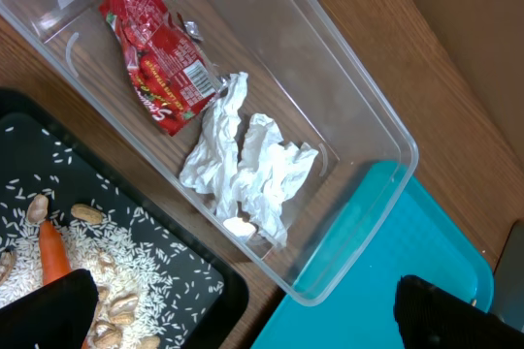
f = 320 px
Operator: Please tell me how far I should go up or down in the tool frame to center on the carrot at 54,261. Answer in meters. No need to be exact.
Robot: 0.10 meters down
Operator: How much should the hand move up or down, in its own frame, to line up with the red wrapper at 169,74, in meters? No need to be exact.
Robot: 0.03 meters up
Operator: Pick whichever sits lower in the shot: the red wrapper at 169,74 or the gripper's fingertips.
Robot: the gripper's fingertips
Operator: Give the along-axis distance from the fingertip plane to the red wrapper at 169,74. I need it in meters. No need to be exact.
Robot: approx. 0.22 meters
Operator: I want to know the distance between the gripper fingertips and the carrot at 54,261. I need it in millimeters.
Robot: approx. 213 millimeters
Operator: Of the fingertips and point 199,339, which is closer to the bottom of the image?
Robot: point 199,339
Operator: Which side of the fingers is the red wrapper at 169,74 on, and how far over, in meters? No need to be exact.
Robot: 0.07 meters to the left
